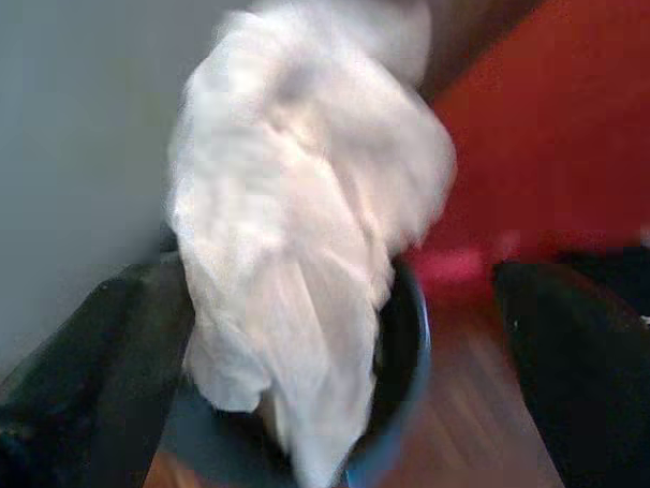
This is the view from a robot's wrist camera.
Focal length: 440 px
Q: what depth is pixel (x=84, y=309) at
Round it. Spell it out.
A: three inches
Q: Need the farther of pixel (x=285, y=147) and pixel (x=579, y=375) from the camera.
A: pixel (x=285, y=147)
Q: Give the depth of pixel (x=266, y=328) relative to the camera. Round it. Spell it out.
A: four inches
